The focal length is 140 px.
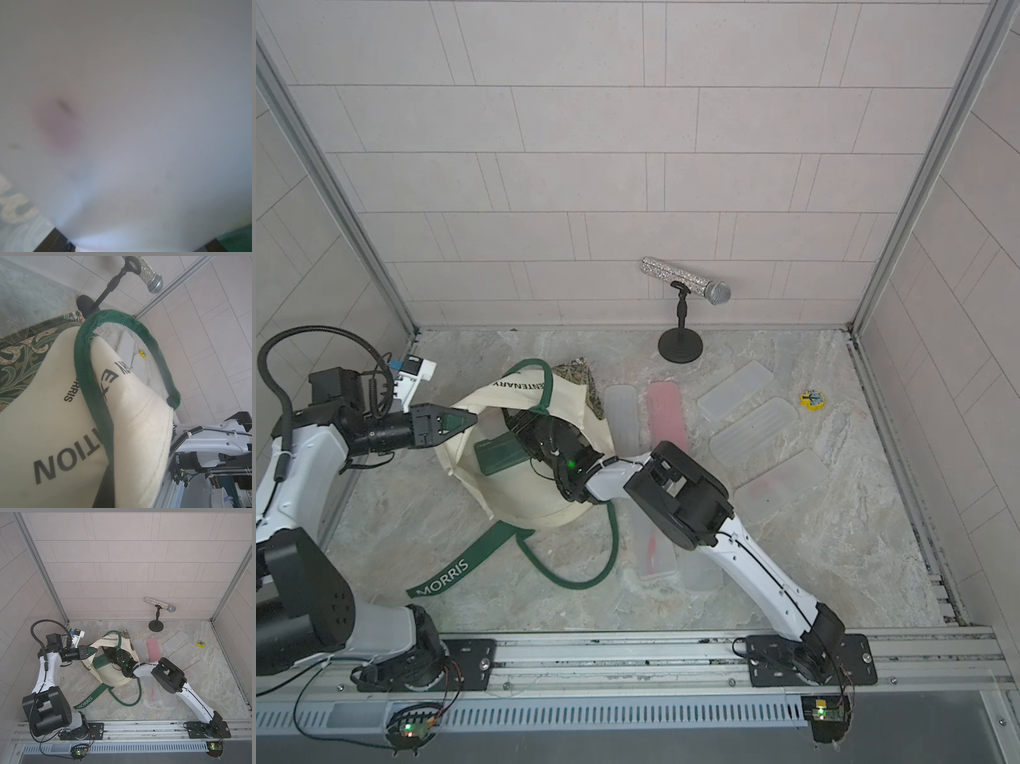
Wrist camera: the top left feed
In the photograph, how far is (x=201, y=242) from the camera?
0.201 ft

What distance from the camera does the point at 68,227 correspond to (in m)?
0.068

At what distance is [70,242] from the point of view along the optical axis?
0.207ft

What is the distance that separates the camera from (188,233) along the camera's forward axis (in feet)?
0.221

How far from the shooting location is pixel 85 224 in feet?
0.247

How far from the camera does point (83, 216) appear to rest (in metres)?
0.066
